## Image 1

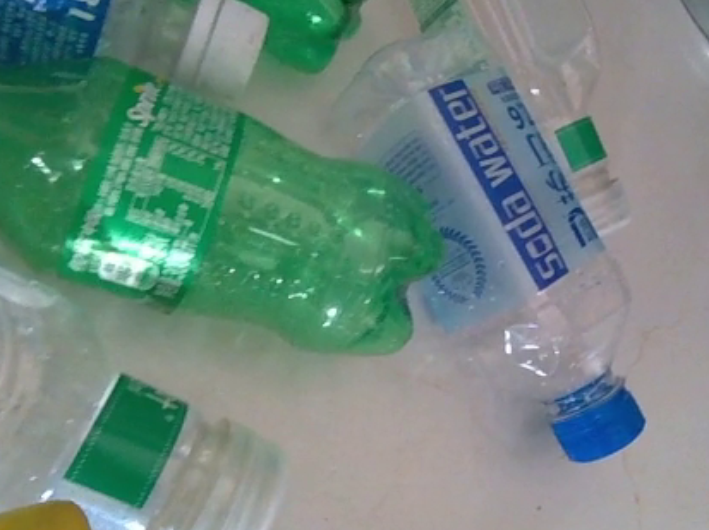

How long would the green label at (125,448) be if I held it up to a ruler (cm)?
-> 2.7cm
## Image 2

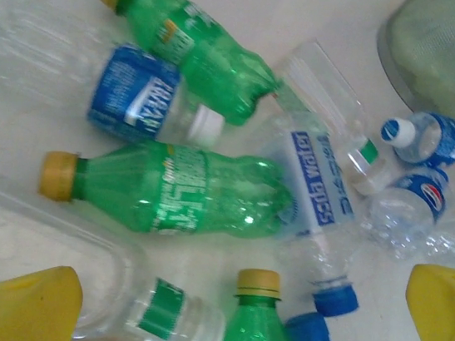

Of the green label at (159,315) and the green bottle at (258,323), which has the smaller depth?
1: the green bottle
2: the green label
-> 2
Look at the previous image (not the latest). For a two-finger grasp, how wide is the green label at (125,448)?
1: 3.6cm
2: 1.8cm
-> 2
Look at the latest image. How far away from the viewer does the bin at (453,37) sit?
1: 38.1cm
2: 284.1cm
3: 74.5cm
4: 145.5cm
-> 1
